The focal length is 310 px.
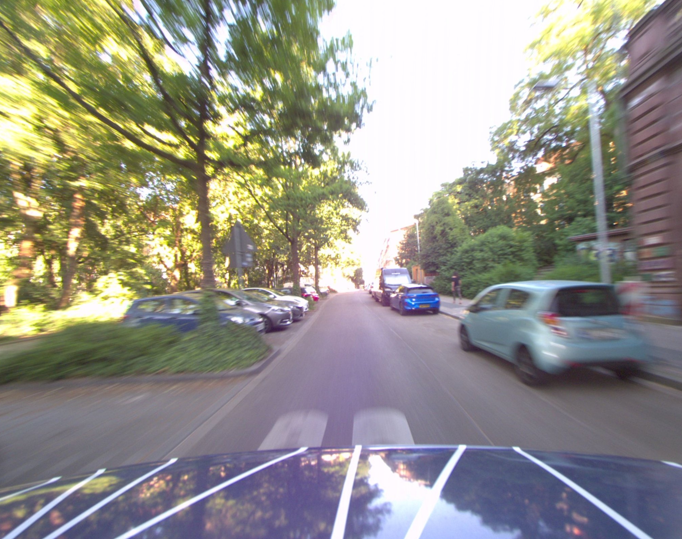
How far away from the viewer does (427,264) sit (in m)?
25.6

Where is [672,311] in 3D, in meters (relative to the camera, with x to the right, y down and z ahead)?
(7.94, 0.99, 6.80)

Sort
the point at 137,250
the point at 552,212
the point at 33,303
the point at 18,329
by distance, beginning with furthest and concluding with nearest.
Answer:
the point at 552,212 > the point at 137,250 > the point at 33,303 > the point at 18,329

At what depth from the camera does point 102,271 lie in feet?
60.8

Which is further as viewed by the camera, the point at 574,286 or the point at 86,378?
the point at 574,286

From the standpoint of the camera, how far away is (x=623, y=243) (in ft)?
47.8

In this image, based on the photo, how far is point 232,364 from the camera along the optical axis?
5763 mm

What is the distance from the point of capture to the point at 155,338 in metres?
6.99

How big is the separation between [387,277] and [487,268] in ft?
20.2

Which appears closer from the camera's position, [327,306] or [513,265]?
[513,265]

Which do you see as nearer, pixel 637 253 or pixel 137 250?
pixel 637 253

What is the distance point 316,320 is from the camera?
14548mm

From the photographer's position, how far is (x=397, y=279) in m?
19.8

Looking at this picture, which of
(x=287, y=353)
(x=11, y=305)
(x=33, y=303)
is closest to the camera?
(x=287, y=353)

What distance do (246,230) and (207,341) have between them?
2585 cm

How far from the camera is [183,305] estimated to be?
321 inches

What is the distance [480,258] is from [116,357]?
1730 centimetres

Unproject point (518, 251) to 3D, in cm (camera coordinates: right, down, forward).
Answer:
(1147, -111, 1916)

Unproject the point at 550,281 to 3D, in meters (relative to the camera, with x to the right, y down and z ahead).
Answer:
(8.28, 0.49, 11.55)

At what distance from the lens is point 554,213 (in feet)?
69.1

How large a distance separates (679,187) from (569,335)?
21.2ft

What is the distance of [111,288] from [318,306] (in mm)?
12556

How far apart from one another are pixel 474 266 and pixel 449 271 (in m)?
4.03
